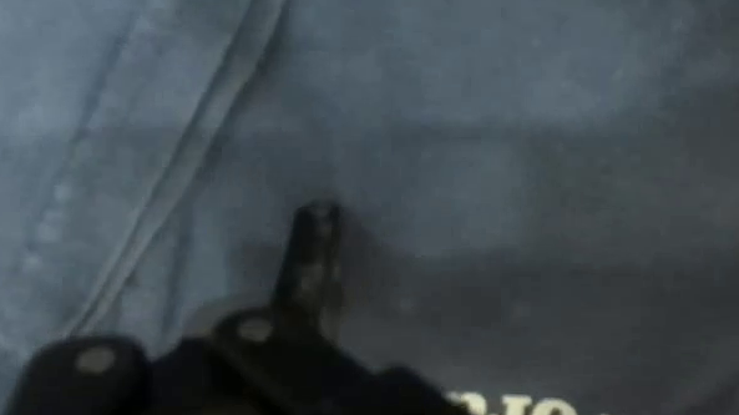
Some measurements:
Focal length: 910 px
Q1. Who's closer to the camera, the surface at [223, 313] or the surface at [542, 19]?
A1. surface at [542, 19]

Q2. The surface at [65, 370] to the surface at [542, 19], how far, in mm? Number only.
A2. 88

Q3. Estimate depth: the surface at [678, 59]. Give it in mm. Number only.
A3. 145

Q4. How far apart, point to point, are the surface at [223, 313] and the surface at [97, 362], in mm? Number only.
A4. 63

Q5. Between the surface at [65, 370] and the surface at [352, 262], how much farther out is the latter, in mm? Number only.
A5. 56

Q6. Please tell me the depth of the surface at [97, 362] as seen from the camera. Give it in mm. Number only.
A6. 111

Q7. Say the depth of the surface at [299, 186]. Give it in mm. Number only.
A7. 163

